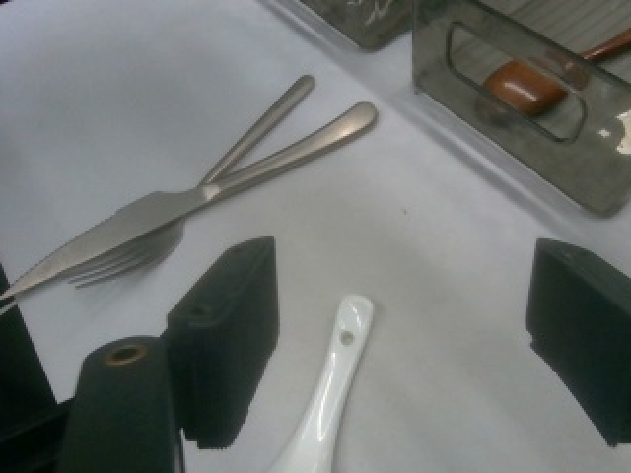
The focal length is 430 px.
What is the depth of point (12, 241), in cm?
24.8
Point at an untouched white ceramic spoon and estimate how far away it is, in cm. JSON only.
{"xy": [314, 448], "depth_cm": 17.5}
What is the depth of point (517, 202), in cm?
23.2
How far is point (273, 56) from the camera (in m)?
0.310
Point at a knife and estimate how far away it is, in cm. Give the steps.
Pixel: (160, 207)
Opposite edges: (25, 272), (376, 109)
Size in the image = √((376 - 25)² + (272 - 109)²) = 387 px
Real size ≈ 22.0 cm
Distance = focal length × real size / size in the image = 430 × 22.0 / 387 = 24.4 cm
